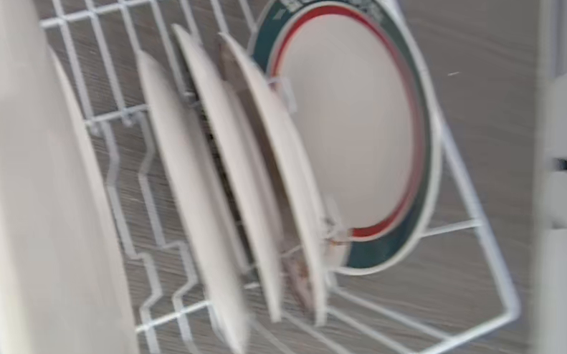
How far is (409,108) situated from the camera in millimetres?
282

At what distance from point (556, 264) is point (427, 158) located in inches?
14.28

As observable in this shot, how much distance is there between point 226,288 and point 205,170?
5.6cm

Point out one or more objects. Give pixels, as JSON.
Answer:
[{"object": "white plate", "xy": [13, 130]}]

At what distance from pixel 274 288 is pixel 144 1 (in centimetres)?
26.3

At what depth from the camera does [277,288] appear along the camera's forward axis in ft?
0.82

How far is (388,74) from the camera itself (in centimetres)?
28.7

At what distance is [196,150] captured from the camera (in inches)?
9.53

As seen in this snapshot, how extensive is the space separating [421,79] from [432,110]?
16 mm

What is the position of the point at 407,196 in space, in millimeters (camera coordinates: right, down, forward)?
(59, 10, 283)

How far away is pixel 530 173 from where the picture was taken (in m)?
0.53

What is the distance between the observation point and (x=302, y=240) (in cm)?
25.3

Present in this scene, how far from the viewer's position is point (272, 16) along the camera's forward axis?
1.053ft

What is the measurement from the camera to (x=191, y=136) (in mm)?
246

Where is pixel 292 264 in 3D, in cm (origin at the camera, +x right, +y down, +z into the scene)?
(0.2, 4.3, 26.5)
